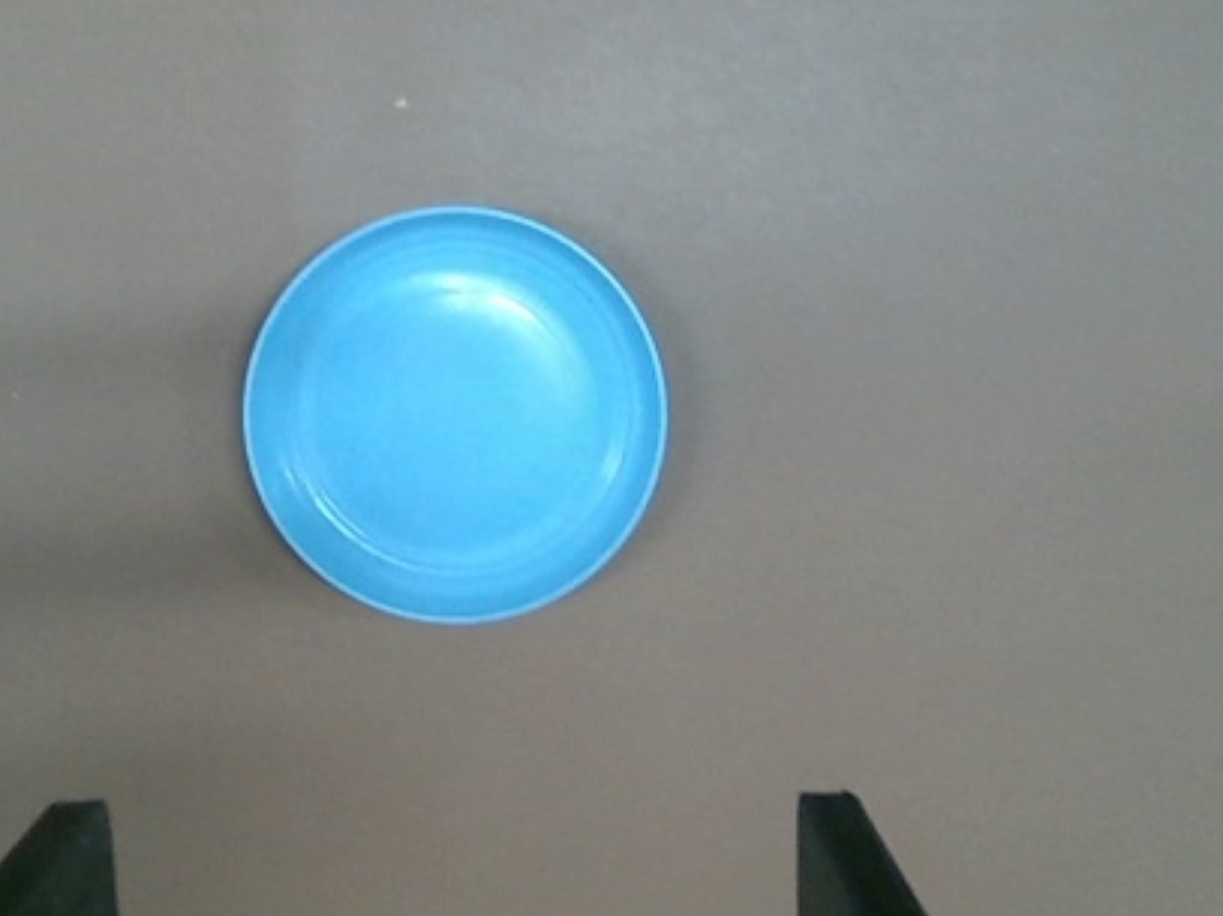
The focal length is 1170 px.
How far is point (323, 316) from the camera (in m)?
0.553
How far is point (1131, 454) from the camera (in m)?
0.589
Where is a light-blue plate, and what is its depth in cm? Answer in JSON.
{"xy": [455, 385], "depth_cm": 56.5}
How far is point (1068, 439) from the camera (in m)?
0.587
